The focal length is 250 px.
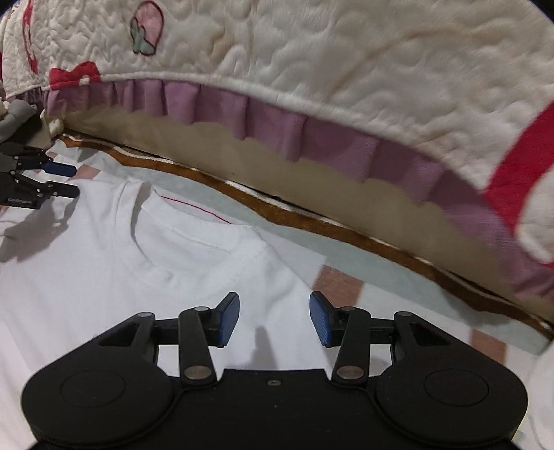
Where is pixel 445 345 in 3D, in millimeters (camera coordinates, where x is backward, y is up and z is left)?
(-65, -35, -56)

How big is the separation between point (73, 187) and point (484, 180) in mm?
439

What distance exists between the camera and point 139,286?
0.217m

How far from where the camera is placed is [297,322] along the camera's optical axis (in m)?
0.202

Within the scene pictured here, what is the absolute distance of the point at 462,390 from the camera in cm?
4.1

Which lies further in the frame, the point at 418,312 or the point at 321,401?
the point at 418,312

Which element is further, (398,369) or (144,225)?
(144,225)

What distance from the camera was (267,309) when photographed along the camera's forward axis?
208 mm

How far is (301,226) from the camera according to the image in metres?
0.270

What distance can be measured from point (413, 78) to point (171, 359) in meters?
0.270

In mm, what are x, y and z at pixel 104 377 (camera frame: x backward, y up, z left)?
(-46, -34, 41)

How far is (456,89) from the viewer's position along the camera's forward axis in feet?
0.370

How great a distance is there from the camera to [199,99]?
8.66 inches

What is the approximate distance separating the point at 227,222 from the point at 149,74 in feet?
0.638

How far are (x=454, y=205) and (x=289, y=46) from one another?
0.173 m

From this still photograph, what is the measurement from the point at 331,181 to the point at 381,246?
89 millimetres

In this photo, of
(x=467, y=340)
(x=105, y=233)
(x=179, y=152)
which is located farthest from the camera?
(x=179, y=152)

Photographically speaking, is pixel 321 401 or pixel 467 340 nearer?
pixel 321 401

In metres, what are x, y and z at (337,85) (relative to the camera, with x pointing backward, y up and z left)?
(-0.153, 0.107, -0.045)

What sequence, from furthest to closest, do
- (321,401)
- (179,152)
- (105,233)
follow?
(179,152) > (105,233) > (321,401)

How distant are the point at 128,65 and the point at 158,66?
0.059 m

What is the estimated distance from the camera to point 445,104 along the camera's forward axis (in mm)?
125

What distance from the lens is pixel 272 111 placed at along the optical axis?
19.1 centimetres
